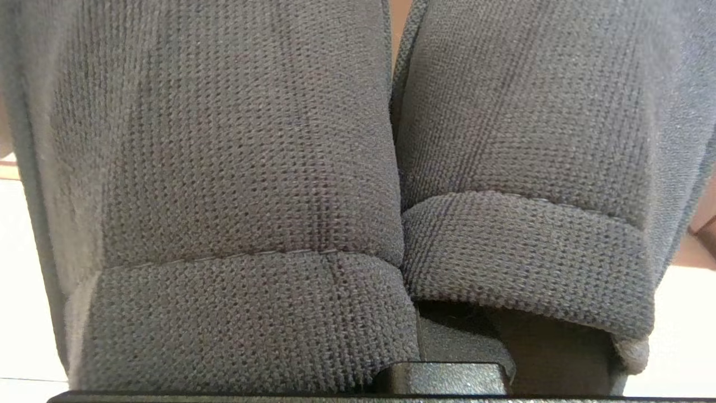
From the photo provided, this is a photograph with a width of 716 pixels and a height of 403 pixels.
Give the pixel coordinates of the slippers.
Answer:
(245,168)

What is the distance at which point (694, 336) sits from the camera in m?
0.839

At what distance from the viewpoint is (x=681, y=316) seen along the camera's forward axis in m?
0.874

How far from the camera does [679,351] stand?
80.9cm
